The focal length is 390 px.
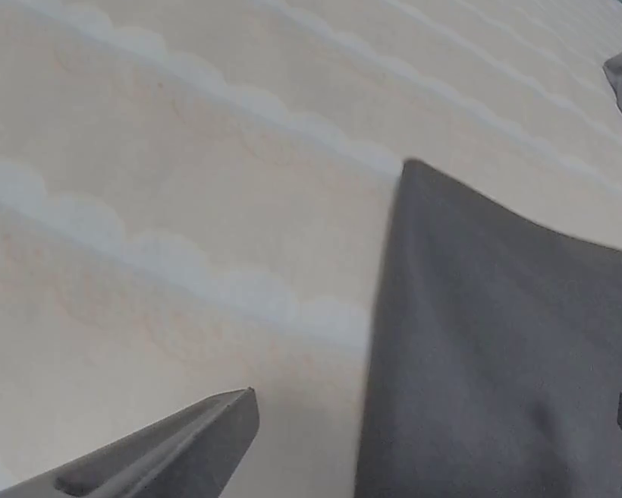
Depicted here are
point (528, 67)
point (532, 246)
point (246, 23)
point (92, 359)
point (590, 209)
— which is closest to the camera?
point (92, 359)

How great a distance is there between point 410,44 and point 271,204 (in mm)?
155

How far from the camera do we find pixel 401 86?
7.80 inches

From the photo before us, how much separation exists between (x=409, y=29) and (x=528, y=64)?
0.129 meters

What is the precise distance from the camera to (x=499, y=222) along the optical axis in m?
0.164

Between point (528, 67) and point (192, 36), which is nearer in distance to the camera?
point (192, 36)

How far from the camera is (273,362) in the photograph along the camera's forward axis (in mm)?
119

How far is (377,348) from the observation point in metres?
0.129

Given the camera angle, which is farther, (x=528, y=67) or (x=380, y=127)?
(x=528, y=67)

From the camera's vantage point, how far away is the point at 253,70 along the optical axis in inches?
6.65

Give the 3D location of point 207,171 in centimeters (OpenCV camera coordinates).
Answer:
(-3.7, -2.6, 14.1)

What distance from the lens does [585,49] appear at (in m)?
0.371

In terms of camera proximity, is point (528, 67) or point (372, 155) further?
point (528, 67)

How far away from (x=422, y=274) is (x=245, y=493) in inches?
3.49

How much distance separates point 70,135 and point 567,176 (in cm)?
26.3

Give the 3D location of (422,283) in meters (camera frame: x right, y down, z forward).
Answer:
(0.038, 0.013, 0.135)

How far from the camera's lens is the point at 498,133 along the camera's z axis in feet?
0.688

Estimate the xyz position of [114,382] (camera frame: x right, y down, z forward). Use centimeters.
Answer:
(-5.4, 3.5, 10.4)

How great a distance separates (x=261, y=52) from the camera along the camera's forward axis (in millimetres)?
175

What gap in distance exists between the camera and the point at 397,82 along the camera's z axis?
0.652 ft

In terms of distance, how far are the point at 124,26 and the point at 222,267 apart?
0.387 feet

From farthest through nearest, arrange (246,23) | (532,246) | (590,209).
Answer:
(590,209) > (246,23) > (532,246)

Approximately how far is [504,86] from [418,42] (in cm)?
7.3
